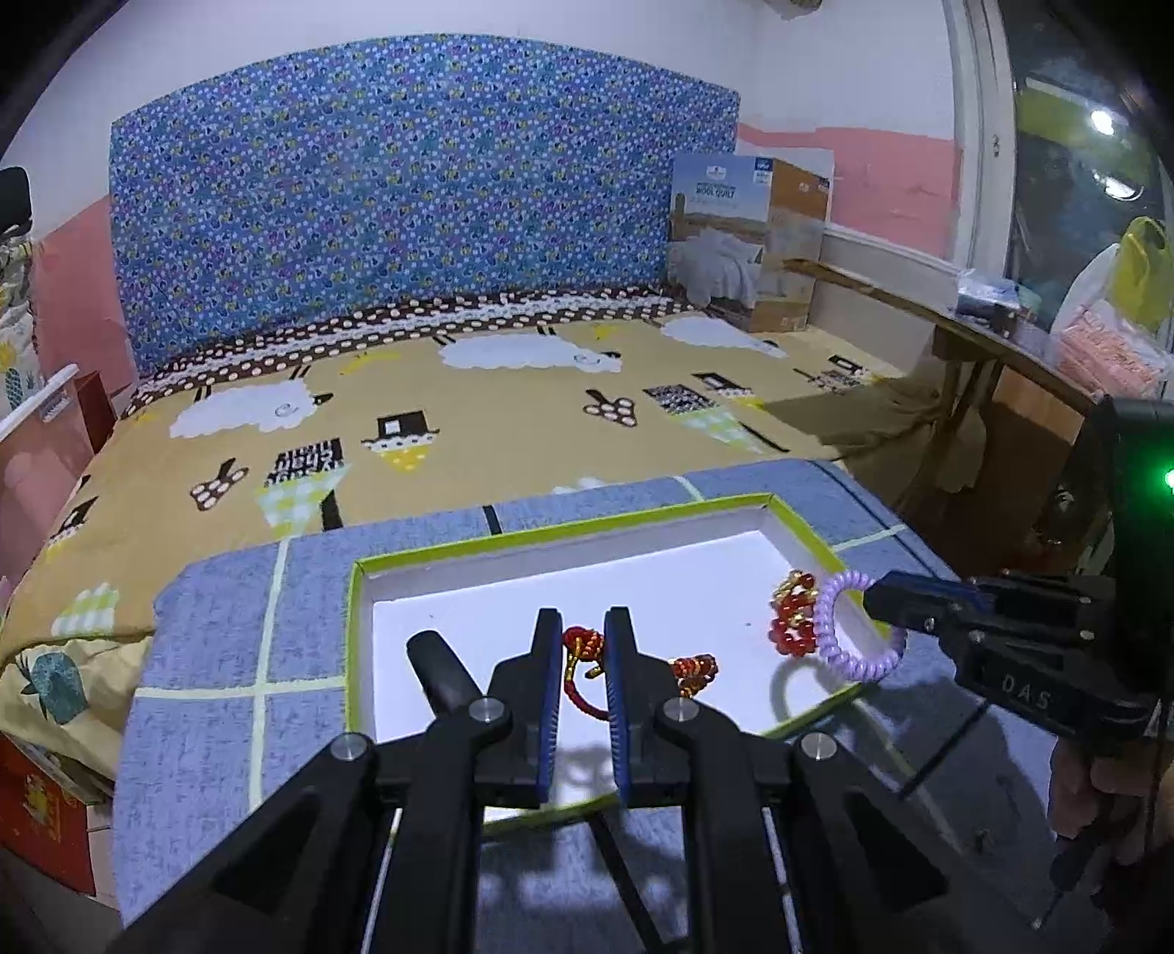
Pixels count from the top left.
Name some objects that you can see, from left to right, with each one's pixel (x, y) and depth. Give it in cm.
white tray: [692, 579], 27.9 cm
quilt cardboard box: [735, 220], 100.5 cm
red bead bracelet: [792, 631], 23.1 cm

